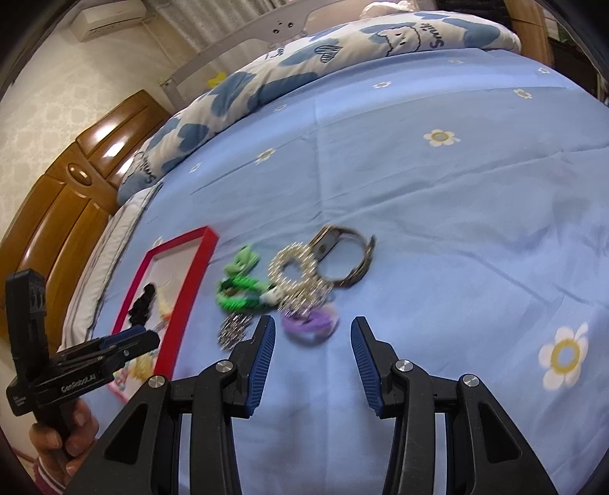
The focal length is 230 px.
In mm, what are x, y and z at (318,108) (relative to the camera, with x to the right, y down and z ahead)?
(20, -362, 471)

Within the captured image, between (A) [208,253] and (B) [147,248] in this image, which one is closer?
(A) [208,253]

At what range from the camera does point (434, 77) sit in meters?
0.369

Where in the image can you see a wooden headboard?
[68,201]

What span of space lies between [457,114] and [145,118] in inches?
68.29

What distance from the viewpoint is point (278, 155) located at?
40.5 cm

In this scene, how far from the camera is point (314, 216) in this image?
0.269 m

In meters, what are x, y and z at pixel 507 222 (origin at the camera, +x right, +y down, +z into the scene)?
(0.180, -0.036, 0.155)

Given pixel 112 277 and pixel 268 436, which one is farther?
pixel 112 277

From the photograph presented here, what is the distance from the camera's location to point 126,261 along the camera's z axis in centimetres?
52.9

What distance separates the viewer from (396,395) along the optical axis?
0.067 metres

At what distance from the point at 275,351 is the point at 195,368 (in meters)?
0.105

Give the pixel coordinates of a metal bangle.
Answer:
(344, 259)

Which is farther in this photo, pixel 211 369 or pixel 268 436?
pixel 268 436

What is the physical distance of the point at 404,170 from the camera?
247 millimetres

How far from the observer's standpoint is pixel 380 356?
0.279 ft

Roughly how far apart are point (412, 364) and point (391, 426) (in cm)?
8.1

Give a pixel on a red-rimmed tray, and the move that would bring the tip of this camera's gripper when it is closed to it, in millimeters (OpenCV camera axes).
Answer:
(198, 266), offset (-155, -30, 169)

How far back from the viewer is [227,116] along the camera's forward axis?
71.3cm

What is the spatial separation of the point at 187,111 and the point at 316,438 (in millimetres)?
1144
